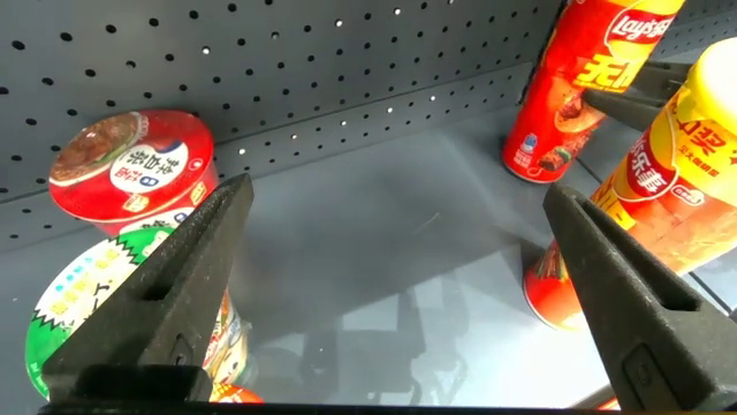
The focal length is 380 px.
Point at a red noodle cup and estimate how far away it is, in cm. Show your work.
Pixel: (134, 174)
Endpoints: (50, 183), (212, 161)
Span in pixels = √((212 − 50)² + (183 − 161)²) = 163 px
Actual span ≈ 10.1 cm
Depth = focal length × actual span / span in pixels = 380 × 10.1 / 163 = 23.5 cm
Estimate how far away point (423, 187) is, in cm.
37.8
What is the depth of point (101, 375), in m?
0.061
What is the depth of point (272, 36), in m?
0.273
